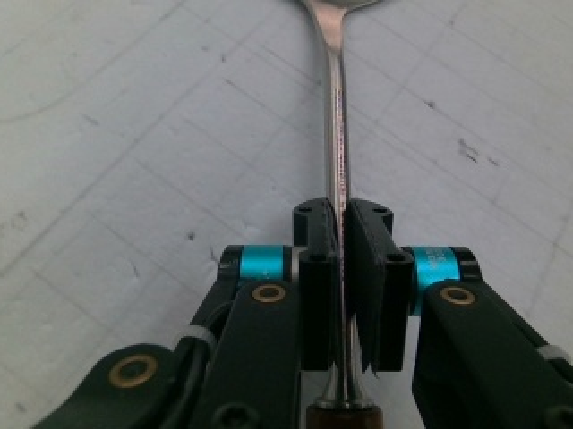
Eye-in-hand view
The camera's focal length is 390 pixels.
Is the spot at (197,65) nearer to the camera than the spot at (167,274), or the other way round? spot at (167,274)
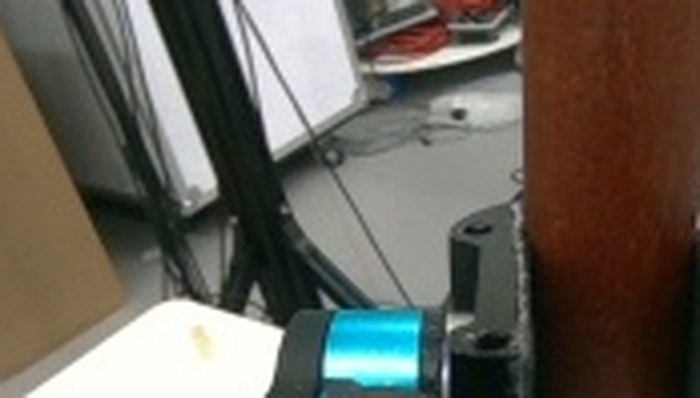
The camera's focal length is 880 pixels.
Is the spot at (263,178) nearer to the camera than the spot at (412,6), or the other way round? spot at (263,178)
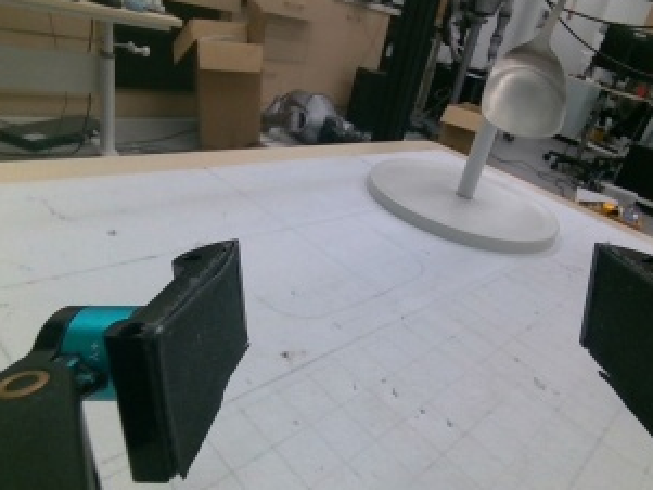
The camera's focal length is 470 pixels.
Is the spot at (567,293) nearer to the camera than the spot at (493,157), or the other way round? spot at (567,293)
